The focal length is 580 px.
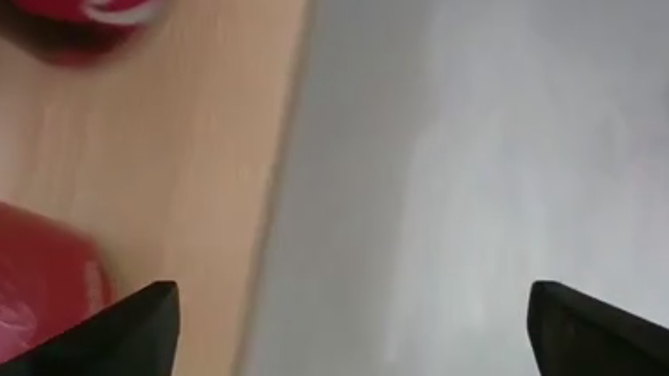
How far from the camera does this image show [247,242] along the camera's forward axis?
16.6 centimetres

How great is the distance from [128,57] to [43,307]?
0.093 m

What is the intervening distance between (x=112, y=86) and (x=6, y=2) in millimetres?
44

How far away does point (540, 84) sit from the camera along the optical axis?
1.026ft

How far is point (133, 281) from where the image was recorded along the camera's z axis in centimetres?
17.1

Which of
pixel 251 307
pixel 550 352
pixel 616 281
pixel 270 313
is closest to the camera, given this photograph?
pixel 550 352

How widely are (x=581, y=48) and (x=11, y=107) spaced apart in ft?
0.901

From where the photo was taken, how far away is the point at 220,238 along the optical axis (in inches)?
6.64

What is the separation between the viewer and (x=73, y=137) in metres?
0.190

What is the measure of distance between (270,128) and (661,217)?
20.8 cm

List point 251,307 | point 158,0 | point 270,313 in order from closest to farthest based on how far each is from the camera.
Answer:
point 251,307 → point 158,0 → point 270,313

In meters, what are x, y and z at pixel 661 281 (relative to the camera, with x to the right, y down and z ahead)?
(0.151, 0.044, 0.275)

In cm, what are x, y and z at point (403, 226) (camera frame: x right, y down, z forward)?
(3.6, 2.0, 30.7)

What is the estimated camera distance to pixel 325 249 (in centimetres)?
31.3

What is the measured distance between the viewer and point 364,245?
12.15 inches

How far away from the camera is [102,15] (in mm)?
173

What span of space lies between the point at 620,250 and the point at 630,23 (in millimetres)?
121

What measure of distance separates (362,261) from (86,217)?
0.161 meters

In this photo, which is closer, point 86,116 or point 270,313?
point 86,116

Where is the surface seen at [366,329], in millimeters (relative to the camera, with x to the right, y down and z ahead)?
(16, 73, 297)

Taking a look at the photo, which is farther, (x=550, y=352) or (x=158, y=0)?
(x=158, y=0)

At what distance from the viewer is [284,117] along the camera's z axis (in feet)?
0.578

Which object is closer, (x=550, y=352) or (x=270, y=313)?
(x=550, y=352)
